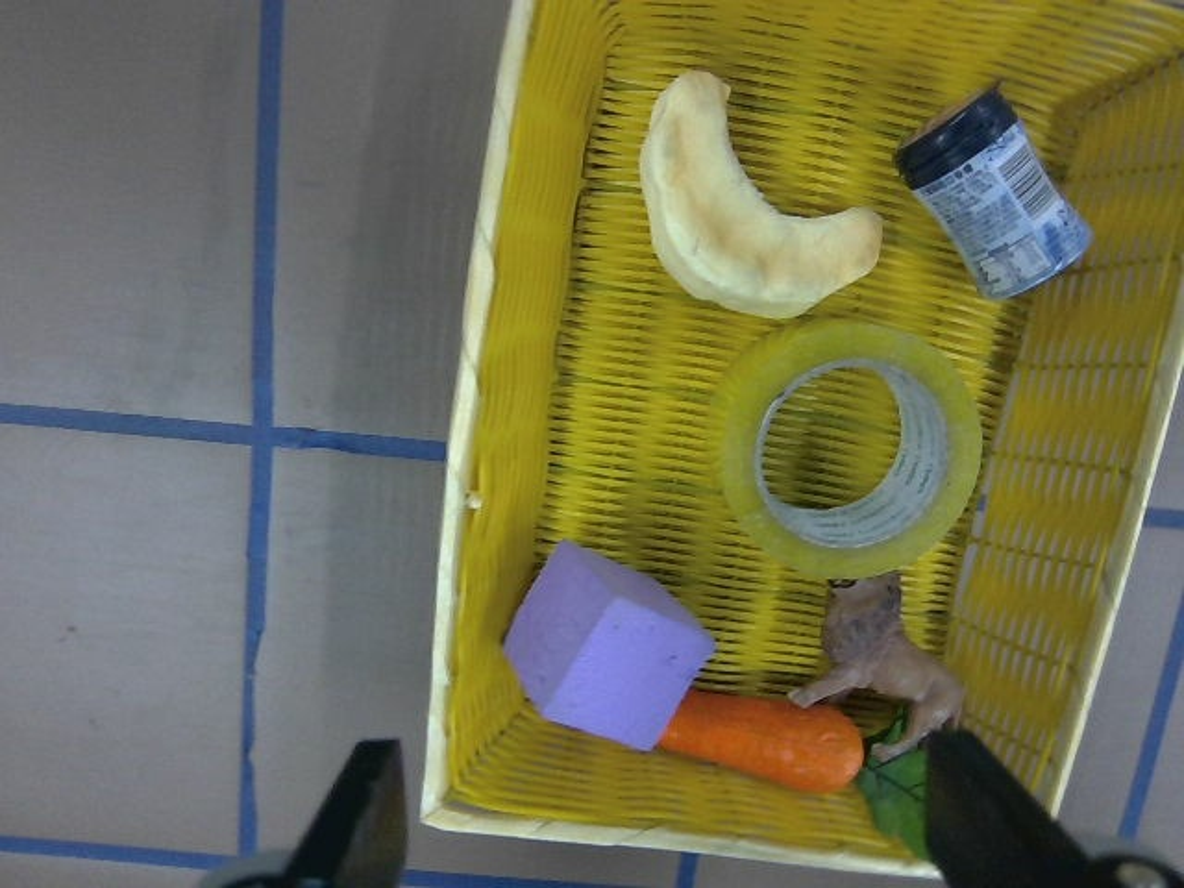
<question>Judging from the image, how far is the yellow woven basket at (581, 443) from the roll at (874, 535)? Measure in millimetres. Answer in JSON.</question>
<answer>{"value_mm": 138}</answer>
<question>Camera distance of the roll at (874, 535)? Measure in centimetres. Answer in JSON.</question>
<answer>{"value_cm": 37.6}</answer>
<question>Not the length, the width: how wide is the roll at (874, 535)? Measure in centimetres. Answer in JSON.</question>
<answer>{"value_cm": 11.0}</answer>
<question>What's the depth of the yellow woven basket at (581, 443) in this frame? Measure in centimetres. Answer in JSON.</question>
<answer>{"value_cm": 40.7}</answer>
